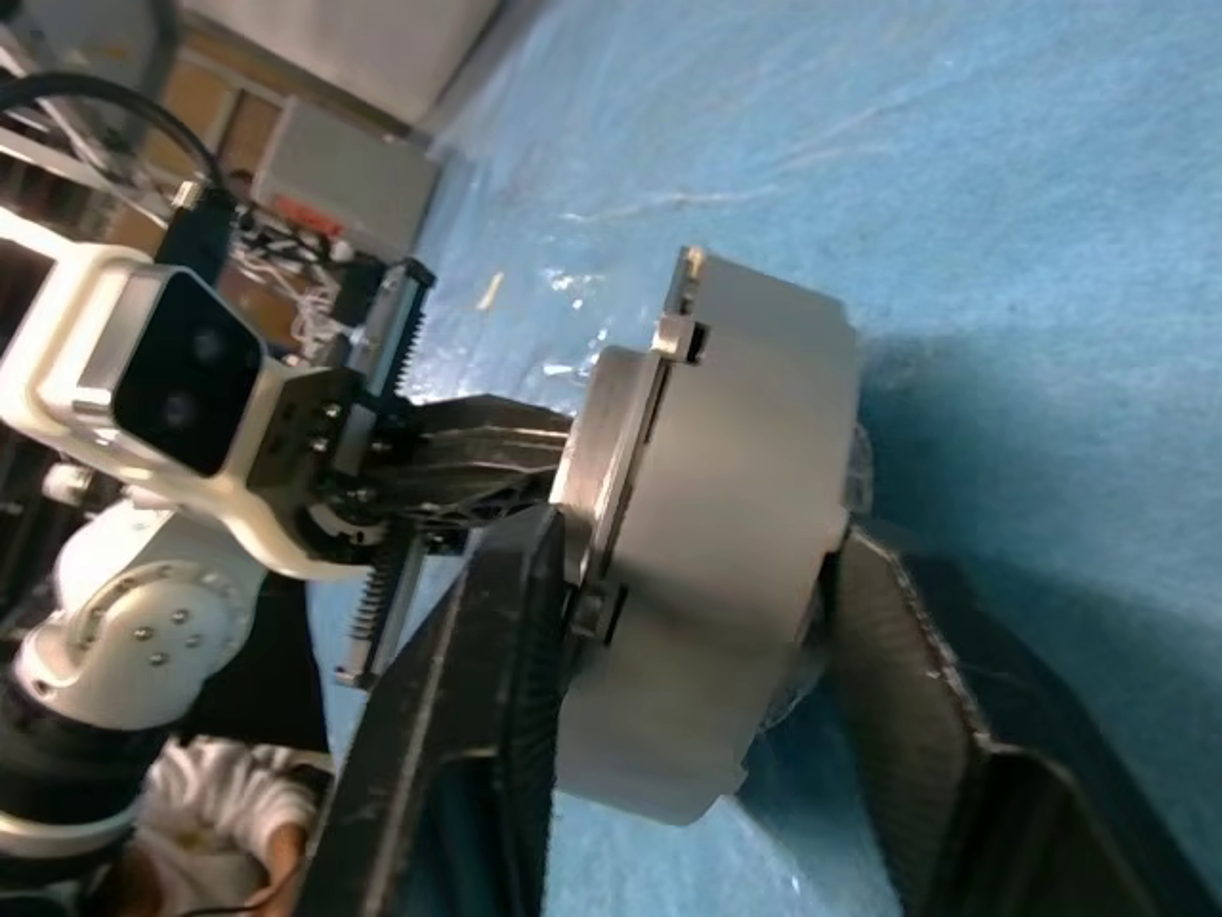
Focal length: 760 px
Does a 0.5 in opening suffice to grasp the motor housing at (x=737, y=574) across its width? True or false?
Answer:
False.
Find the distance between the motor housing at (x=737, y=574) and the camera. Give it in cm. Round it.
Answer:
9
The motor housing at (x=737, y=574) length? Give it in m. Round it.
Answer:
0.08
